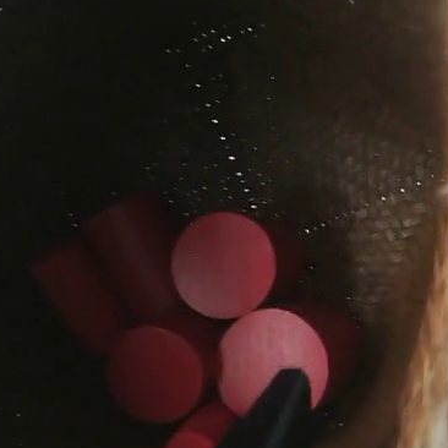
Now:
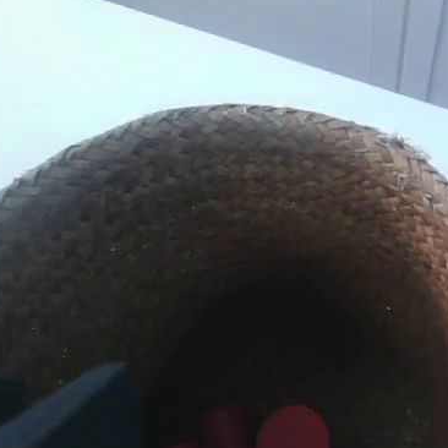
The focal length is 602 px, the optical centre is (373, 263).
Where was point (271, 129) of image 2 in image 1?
out of view
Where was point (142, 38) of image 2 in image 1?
out of view
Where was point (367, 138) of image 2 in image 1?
out of view
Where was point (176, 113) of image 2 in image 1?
out of view
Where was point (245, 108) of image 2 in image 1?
out of view
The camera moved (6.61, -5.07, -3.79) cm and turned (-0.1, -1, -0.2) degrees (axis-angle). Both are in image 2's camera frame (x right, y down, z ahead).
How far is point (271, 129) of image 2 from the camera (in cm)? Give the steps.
Match in image 1: out of view, so can't triangulate
Estimated depth ≈ 29.4 cm
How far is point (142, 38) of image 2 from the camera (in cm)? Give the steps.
Match in image 1: out of view, so can't triangulate
Estimated depth ≈ 64.7 cm
